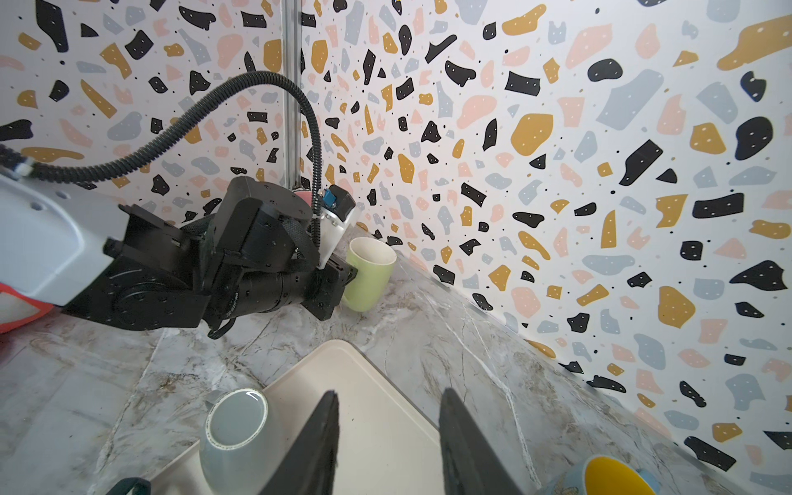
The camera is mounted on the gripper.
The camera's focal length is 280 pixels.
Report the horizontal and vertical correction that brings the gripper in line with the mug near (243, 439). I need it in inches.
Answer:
5.3 in to the left, 6.8 in down.
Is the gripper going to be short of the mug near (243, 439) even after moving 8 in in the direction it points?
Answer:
No.
